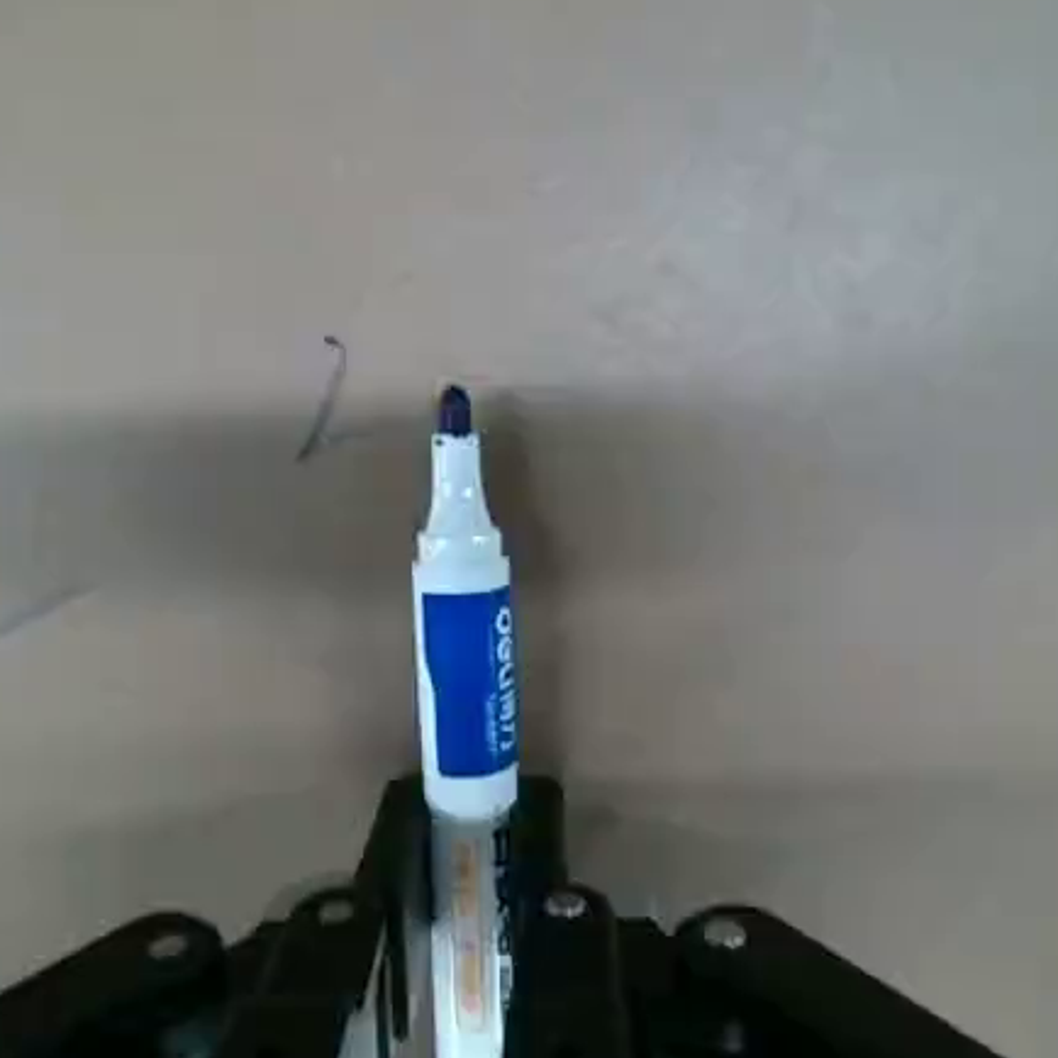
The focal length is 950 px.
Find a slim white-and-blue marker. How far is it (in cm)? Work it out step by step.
Location: (466, 669)
Edges: (421, 730), (518, 727)
Size in the image = sqrt((518 - 421)^2 + (730 - 727)^2) = 97 px
Physical size ≈ 1.4 cm
Depth = focal length * physical size / size in the image = 950 * 1.4 / 97 = 13.7 cm
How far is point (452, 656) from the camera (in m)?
0.136
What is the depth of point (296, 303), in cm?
14.9
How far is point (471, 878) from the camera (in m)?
0.140
